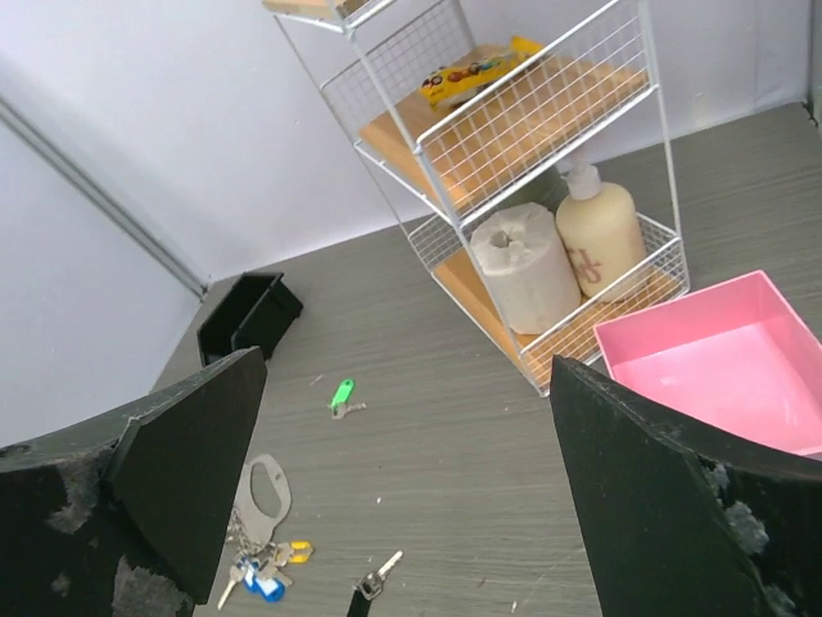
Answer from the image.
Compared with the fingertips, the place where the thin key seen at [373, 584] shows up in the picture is lower.
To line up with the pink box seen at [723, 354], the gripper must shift right.
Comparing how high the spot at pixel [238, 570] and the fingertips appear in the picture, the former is lower.
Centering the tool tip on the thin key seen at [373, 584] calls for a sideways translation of 3.6 cm left.
